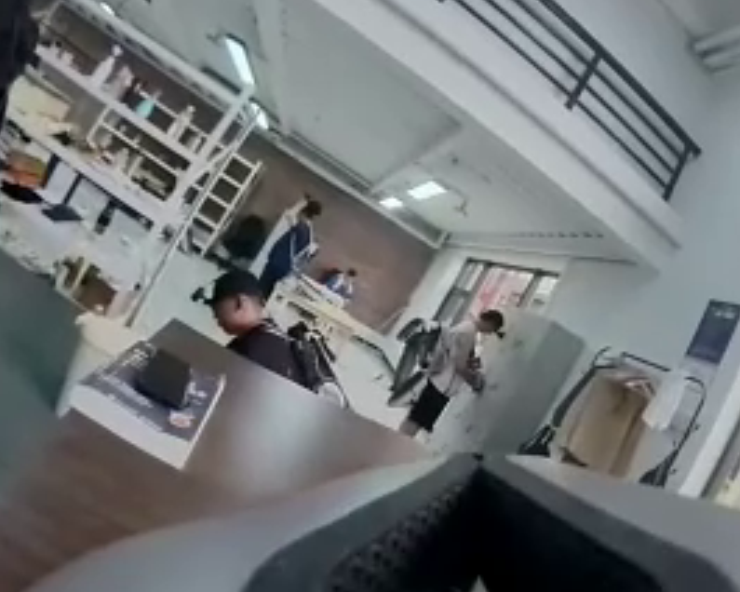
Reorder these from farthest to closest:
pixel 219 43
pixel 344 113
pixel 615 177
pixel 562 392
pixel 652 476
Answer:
pixel 344 113 → pixel 219 43 → pixel 562 392 → pixel 615 177 → pixel 652 476

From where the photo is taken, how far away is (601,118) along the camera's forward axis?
2.89 meters

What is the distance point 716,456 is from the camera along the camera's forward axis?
204.3 centimetres

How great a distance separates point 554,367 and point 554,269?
149.2 centimetres

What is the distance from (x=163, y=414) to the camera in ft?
2.06

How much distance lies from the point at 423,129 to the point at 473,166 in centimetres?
64.1

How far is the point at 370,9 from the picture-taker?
231.6cm

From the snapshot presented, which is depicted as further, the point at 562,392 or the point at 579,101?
the point at 562,392

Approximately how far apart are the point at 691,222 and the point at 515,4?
7.581 ft

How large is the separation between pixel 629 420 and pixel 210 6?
17.877 feet

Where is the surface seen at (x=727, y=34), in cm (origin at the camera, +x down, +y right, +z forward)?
(-240.1, 321.5, 252.6)

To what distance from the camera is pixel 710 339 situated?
7.438 ft

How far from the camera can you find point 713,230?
254.3 centimetres

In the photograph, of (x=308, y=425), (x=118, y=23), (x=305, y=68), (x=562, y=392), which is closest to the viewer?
(x=308, y=425)

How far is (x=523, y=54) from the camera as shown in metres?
2.65

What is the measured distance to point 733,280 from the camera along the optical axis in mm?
2254

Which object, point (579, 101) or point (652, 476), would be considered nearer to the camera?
point (652, 476)

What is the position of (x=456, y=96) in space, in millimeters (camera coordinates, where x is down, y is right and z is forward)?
(-1298, 528, 2497)

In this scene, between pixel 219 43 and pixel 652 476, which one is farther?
pixel 219 43

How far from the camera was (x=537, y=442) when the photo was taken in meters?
2.78

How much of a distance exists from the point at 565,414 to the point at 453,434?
4.150ft

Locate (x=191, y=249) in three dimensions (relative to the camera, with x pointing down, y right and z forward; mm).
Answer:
(-602, -2516, 5898)

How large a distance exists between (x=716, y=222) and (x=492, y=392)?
2.33 metres
